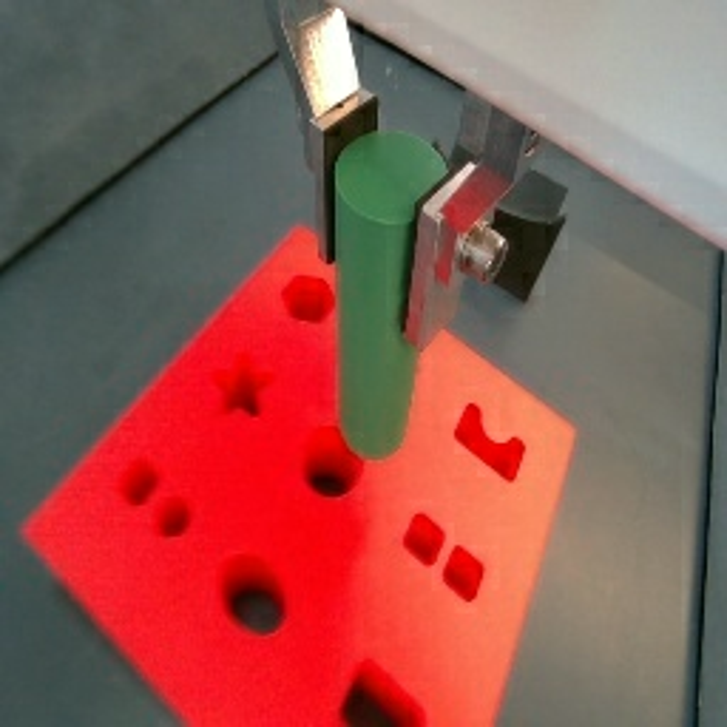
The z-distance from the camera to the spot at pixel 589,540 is 30.9 cm.
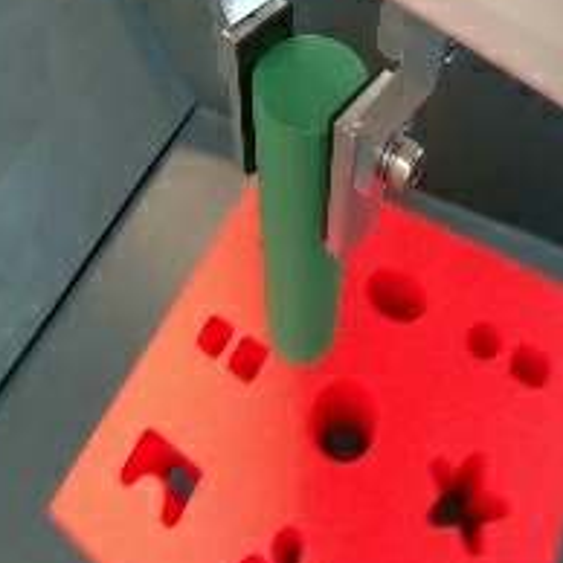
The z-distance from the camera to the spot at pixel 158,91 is 42.8 cm.
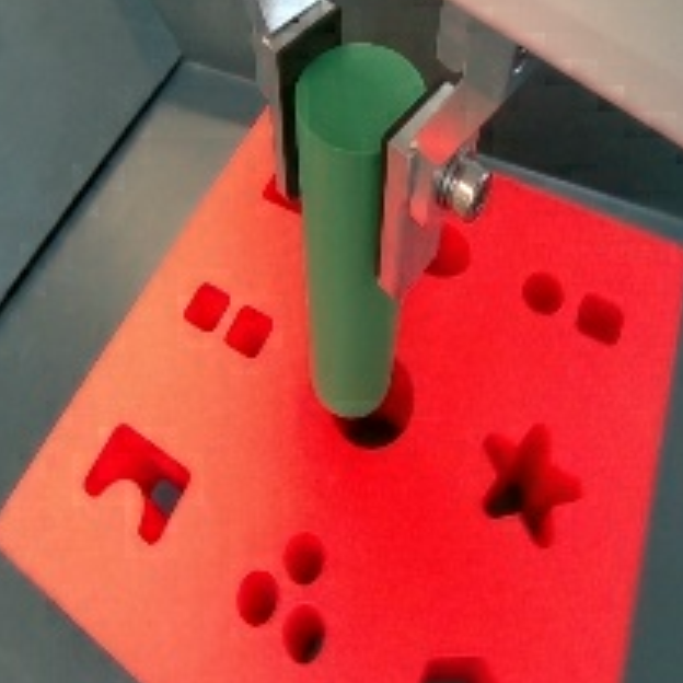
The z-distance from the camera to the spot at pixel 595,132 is 30.4 cm.
